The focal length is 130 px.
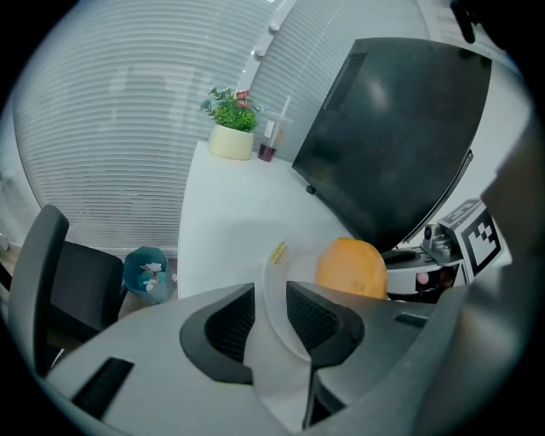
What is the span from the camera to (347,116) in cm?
21.4

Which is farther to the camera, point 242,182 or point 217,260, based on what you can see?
point 242,182

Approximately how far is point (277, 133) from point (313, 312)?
1.461 feet

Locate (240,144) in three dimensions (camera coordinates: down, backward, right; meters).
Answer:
(-0.191, -0.303, -0.084)

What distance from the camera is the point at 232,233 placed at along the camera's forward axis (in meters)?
0.144

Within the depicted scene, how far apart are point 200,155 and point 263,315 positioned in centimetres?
33.6

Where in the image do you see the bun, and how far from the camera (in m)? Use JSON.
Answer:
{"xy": [351, 268], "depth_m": 0.105}

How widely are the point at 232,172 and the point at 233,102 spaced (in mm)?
174

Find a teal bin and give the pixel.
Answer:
(146, 272)

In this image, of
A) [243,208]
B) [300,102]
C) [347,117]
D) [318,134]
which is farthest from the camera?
[300,102]

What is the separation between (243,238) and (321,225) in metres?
0.159

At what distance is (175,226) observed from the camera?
567 millimetres

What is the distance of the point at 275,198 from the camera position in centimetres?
24.3

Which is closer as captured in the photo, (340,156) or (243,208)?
(243,208)

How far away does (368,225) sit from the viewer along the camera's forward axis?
0.663 ft

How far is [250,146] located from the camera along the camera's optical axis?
0.333 metres

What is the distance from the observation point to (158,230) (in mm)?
534

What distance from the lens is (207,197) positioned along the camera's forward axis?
0.566ft

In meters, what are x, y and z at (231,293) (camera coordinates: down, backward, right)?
(0.056, -0.085, -0.031)
